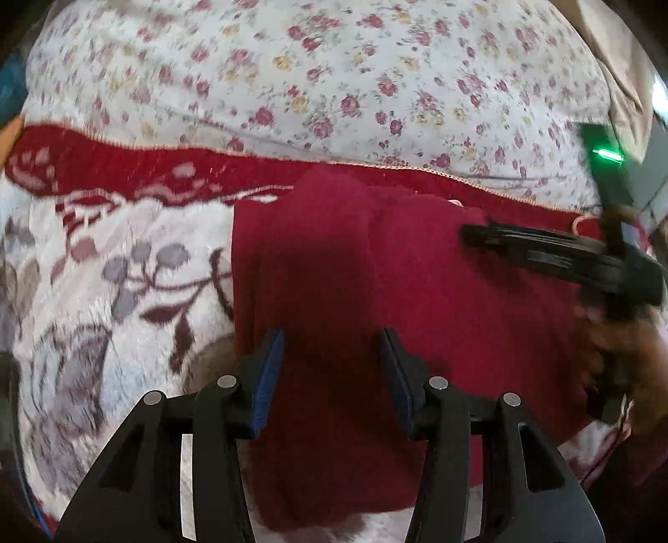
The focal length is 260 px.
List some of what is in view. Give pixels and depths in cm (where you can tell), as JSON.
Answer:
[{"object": "plush red-and-white blanket", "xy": [105, 272]}, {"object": "dark red garment", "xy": [418, 313], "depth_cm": 13.6}, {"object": "white floral sheet", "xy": [334, 75], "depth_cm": 25.3}]

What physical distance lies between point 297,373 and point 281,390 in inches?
0.46

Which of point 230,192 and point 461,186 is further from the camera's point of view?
point 461,186

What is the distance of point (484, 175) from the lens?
34.2 centimetres

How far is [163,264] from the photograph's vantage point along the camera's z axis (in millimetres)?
157

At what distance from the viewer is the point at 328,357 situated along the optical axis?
118 millimetres

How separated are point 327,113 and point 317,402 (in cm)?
31.1

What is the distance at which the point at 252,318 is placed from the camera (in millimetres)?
132

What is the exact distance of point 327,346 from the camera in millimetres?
119

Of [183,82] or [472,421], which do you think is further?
[183,82]

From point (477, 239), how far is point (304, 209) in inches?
4.99

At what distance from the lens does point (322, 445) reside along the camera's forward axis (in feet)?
0.316

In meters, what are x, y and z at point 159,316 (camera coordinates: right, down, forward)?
(-0.108, 0.027, 0.135)

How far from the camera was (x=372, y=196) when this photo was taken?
0.622 feet

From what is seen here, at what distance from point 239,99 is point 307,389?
0.323 meters

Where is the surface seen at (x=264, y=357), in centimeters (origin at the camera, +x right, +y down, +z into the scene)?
(-2.5, 3.2, 9.2)

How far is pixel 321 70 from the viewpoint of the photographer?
9.74 inches

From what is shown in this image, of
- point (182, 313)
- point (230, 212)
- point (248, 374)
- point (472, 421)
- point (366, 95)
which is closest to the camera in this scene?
point (472, 421)
